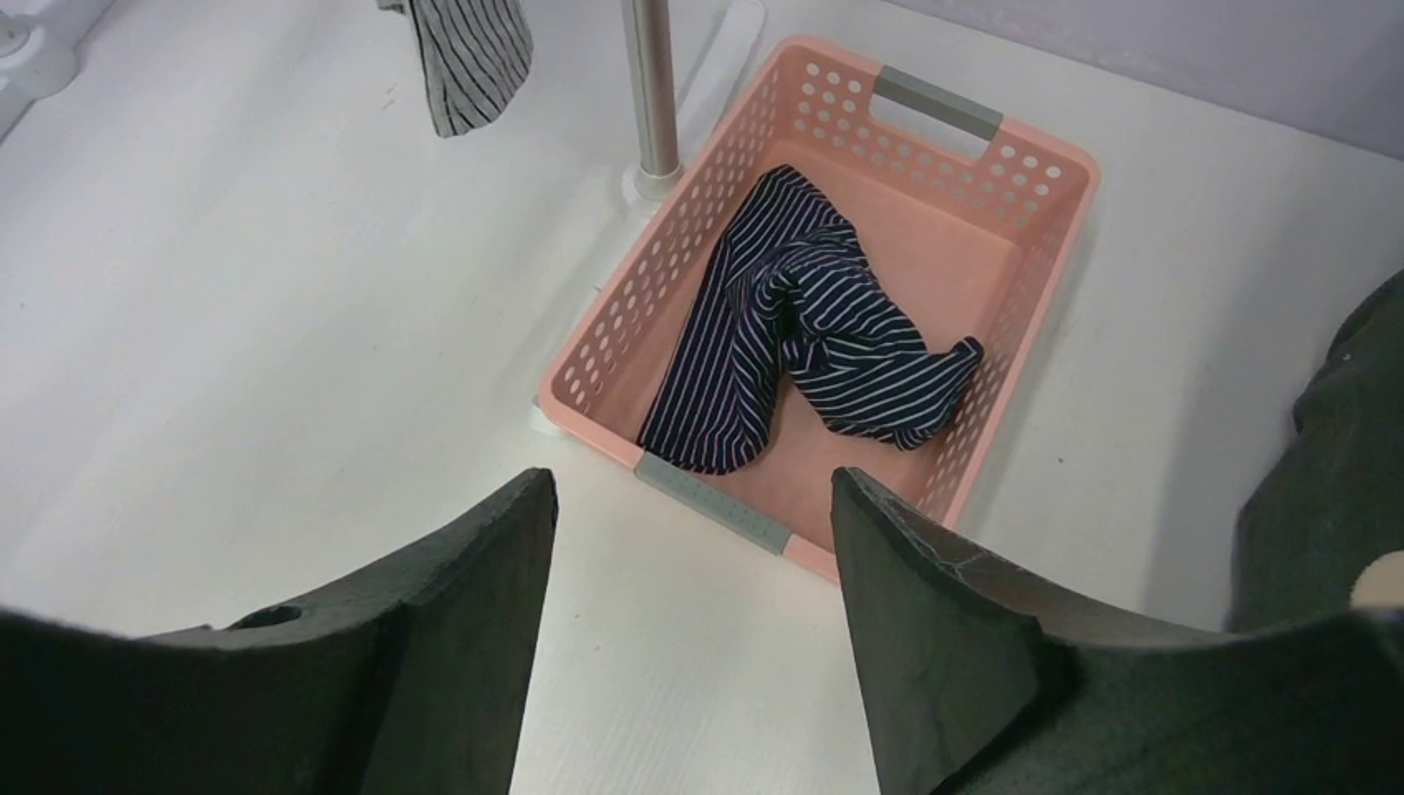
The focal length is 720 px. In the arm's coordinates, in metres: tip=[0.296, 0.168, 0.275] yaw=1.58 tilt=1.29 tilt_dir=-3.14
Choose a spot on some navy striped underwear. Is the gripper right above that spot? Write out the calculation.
Navy striped underwear: pixel (797, 315)
Where the gripper would land: (687, 622)
Error right in the image: about 0.056 m
Error up in the image: about 0.145 m
Image right, in the arm's axes = (cos(yaw), sin(yaw)) = (cos(1.58), sin(1.58)) = (-0.009, 1.000)
Image up, in the arm's axes = (-sin(yaw), cos(yaw)) = (-1.000, -0.009)
Move = error right * image right + error up * image up = 0.056 * (-0.009, 1.000) + 0.145 * (-1.000, -0.009) = (-0.146, 0.055) m
New position = tip + move = (0.296, 0.168) + (-0.146, 0.055) = (0.150, 0.223) m
Distance to move = sqrt((-0.146)^2 + 0.055^2) = 0.156 m
Lined up (within 0.02 m)? 0.156 >= 0.02, so no
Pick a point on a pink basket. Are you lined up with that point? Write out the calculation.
Pink basket: pixel (967, 224)
Where the gripper would land: (687, 622)
Error right in the image: about 0.191 m
Error up in the image: about 0.263 m
Image right, in the arm's axes = (cos(yaw), sin(yaw)) = (cos(1.58), sin(1.58)) = (-0.009, 1.000)
Image up, in the arm's axes = (-sin(yaw), cos(yaw)) = (-1.000, -0.009)
Move = error right * image right + error up * image up = 0.191 * (-0.009, 1.000) + 0.263 * (-1.000, -0.009) = (-0.265, 0.189) m
New position = tip + move = (0.296, 0.168) + (-0.265, 0.189) = (0.031, 0.357) m
Distance to move = sqrt((-0.265)^2 + 0.189^2) = 0.325 m
Lined up (within 0.02 m)? 0.325 >= 0.02, so no
